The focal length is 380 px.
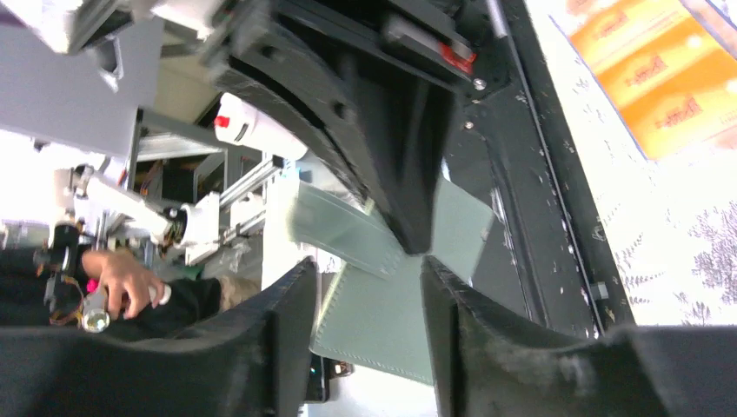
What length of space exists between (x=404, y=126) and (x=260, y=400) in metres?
0.127

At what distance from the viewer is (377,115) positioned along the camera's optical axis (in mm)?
159

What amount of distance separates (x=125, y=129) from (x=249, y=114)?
1777 mm

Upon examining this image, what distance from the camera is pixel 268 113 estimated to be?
0.161 meters

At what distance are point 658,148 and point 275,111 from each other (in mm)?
349

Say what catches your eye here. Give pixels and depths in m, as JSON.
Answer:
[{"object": "thin orange-yellow plastic credit cards", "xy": [660, 82], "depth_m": 0.342}]

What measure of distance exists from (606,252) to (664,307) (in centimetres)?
6.6

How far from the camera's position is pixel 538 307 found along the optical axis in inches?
15.72

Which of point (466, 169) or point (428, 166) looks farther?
point (466, 169)

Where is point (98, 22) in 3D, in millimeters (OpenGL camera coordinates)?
(-90, 63, -122)

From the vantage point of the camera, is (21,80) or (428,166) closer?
(428,166)

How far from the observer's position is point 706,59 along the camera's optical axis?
0.322 meters

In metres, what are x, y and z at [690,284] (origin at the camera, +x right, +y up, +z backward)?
(0.272, -0.061, -0.317)

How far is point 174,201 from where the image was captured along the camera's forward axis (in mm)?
2607

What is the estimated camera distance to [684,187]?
1.089ft

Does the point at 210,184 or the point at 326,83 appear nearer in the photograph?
the point at 326,83

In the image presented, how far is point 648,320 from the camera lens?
0.333 m

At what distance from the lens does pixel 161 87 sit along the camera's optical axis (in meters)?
2.404
